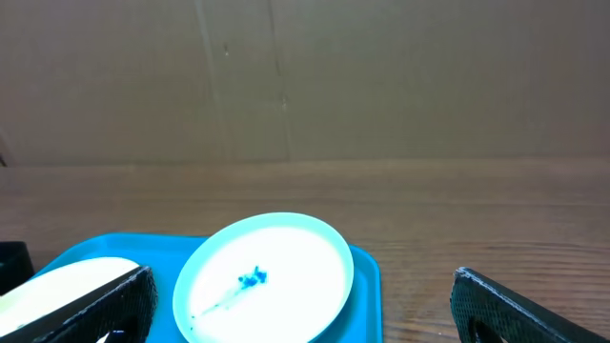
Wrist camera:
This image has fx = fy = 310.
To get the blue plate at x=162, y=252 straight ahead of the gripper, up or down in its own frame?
It's down.
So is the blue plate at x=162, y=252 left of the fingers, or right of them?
Going by the photo, left.
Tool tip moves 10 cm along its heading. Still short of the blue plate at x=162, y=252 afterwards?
Yes
